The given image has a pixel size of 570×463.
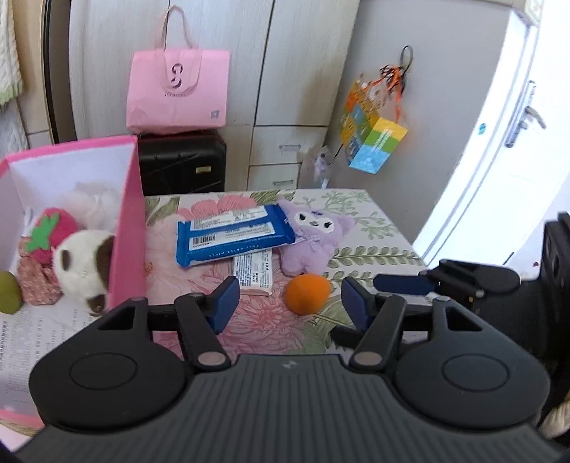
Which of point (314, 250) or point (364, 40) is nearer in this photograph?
point (314, 250)

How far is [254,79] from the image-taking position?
868 mm

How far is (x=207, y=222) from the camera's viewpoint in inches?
11.62

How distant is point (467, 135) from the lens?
0.521 metres

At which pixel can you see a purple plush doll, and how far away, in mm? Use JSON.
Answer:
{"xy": [314, 237], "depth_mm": 302}

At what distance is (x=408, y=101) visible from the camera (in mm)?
692

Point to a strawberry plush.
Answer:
(50, 232)

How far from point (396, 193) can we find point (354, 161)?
168 millimetres

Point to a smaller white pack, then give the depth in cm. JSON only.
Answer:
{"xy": [252, 272], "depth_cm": 26.1}

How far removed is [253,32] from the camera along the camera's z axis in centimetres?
74.0

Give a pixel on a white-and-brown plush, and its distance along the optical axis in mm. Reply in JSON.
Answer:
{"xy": [84, 265], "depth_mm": 162}

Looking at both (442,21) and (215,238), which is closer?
(215,238)

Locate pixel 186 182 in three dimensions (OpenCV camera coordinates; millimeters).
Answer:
(-313, -123, 779)

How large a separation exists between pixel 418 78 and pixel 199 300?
0.826 metres

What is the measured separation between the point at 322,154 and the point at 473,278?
1020 millimetres

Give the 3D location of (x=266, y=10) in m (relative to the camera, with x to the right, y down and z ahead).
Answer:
(-0.072, -0.721, 0.697)

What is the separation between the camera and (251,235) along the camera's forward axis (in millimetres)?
269

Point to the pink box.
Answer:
(130, 228)

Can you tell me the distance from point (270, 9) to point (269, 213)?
82.1 cm

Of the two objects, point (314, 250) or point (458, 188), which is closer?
point (314, 250)

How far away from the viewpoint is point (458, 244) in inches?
31.83

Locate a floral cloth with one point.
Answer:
(360, 228)

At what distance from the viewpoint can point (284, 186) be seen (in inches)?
50.16
